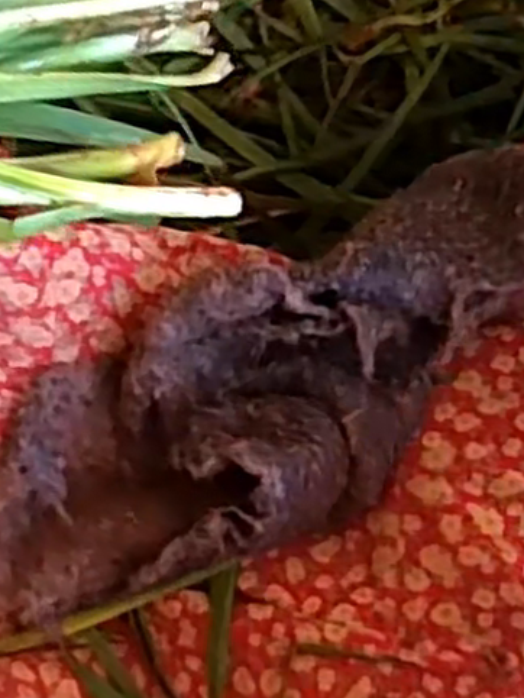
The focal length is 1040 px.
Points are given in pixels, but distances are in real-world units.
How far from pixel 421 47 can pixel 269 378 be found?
0.34 m

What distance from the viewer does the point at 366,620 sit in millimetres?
397

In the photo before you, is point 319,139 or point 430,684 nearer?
point 430,684

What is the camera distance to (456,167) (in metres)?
0.41

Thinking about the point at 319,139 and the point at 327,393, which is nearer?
the point at 327,393

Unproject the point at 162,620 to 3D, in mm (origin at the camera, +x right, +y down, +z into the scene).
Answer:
(-40, 110, 414)

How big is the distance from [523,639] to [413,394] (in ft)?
0.33

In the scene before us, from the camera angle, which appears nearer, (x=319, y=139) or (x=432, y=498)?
(x=432, y=498)

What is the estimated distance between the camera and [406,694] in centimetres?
37.7

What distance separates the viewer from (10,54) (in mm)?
289

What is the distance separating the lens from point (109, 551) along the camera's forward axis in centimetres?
38.0

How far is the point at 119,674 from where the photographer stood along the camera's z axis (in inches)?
15.92

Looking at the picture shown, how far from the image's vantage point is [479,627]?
15.01 inches

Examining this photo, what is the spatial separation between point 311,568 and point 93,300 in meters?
0.14

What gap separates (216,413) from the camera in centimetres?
38.8

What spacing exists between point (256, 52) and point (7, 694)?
428mm

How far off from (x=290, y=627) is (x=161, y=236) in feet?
0.54

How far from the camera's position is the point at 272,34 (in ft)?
2.15

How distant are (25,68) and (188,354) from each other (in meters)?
0.13

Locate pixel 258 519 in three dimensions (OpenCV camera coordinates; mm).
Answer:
(-1, 57, 342)

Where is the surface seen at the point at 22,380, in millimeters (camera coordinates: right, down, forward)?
(-92, 12, 400)
